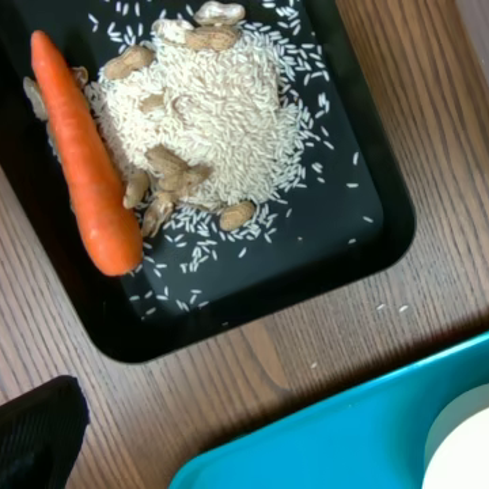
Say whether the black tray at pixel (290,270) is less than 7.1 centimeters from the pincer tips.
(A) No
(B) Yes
A
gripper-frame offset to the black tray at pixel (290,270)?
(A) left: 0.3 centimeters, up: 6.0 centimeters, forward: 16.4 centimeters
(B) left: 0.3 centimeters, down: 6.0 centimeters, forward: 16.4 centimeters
B
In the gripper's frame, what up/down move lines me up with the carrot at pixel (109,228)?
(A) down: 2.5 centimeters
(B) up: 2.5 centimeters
A
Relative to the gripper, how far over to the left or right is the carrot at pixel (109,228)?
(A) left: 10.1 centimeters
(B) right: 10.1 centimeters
A
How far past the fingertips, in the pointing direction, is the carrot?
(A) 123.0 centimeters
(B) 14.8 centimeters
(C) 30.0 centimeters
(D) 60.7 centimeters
B
